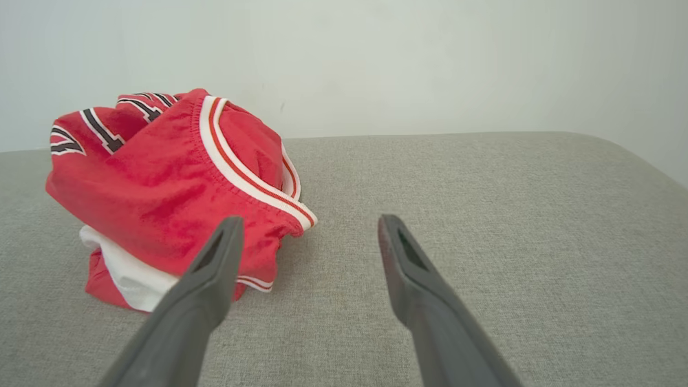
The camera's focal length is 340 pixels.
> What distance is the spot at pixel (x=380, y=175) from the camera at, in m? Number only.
0.358
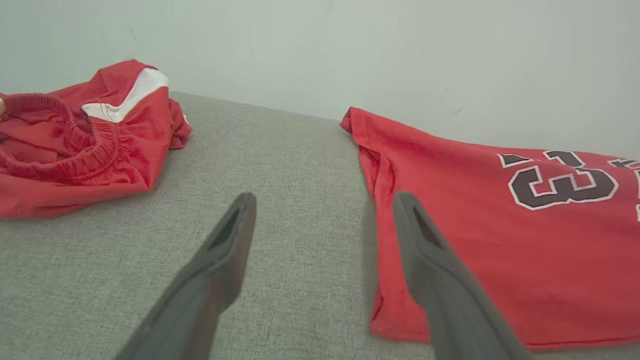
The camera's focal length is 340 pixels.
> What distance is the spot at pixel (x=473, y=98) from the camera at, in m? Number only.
0.624
